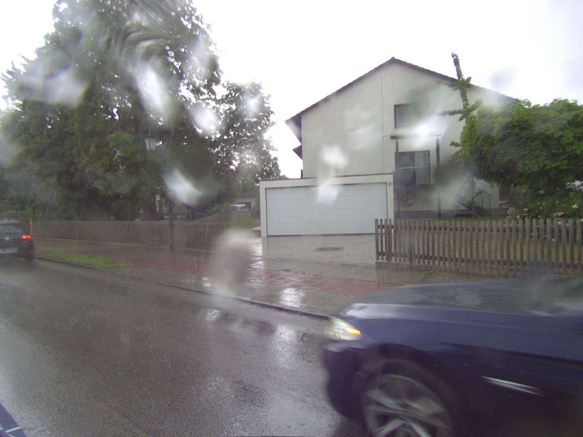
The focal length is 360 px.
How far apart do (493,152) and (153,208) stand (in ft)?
49.9

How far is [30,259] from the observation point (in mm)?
11303

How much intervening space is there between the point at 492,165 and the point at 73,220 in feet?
67.7

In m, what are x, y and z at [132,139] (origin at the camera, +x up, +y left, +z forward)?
(3.74, 7.72, 17.24)

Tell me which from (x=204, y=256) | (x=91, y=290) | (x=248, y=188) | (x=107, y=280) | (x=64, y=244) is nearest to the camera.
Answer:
(x=107, y=280)

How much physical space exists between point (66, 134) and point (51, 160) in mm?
2908

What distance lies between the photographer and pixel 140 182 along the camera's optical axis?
58.7 feet

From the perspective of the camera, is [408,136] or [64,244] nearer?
[64,244]

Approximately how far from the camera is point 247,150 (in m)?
21.2

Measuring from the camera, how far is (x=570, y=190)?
10.1m

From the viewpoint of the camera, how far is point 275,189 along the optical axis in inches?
669

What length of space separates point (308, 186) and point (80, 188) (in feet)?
42.7

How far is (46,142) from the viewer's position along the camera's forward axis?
18755 millimetres

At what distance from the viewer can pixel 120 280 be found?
8.79m

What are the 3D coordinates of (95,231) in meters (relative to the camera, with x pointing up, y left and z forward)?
(-0.64, 9.88, 17.79)

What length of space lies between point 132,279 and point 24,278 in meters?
3.01

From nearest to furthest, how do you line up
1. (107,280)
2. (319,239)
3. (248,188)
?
1. (107,280)
2. (319,239)
3. (248,188)

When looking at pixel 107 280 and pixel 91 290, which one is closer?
pixel 107 280

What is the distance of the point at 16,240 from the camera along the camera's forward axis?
1079cm

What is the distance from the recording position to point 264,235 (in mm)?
16971

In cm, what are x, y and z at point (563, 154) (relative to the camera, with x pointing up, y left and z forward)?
(158, -684, 955)

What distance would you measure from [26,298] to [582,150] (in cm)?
1275

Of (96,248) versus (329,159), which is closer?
(96,248)
